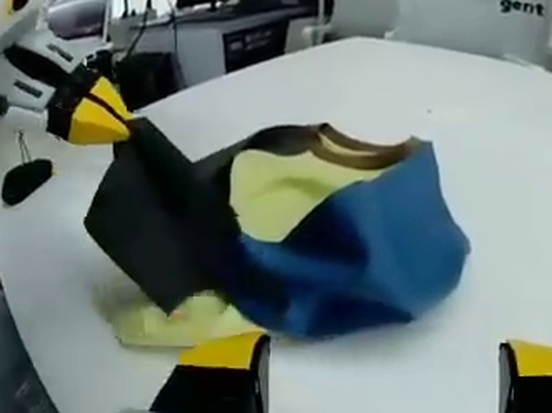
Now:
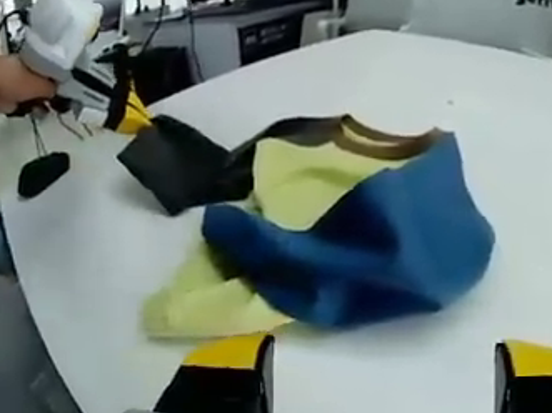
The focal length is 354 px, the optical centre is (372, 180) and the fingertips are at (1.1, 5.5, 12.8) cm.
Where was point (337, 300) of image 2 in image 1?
[309, 311]
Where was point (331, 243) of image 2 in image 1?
[303, 255]
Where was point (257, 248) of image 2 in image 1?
[231, 259]
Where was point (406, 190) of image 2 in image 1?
[378, 201]
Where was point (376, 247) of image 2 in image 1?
[347, 258]
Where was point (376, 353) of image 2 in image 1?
[349, 363]
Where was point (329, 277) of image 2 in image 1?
[301, 288]
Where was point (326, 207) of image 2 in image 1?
[298, 218]
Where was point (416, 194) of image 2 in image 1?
[388, 204]
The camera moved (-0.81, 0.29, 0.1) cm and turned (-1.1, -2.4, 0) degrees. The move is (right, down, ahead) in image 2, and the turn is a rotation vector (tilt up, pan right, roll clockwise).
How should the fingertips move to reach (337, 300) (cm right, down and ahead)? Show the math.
Match in image 1: (309, 311)
Lens distortion: too large to triangulate
Depth ≈ 19.9 cm
Right of the camera ≈ -2.1 cm
Down from the camera ≈ 7.1 cm
Offset = (right, down, depth) - fingertips = (-2.1, 7.1, 19.9) - (1.1, 5.5, 12.8) = (-3.2, 1.6, 7.1) cm
Between the fingers? no
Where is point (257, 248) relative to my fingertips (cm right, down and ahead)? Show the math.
Match in image 1: (231, 259)
Lens distortion: too large to triangulate
Depth ≈ 20.7 cm
Right of the camera ≈ -7.1 cm
Down from the camera ≈ 4.2 cm
Offset = (right, down, depth) - fingertips = (-7.1, 4.2, 20.7) - (1.1, 5.5, 12.8) = (-8.2, -1.3, 7.9) cm
Between the fingers? no
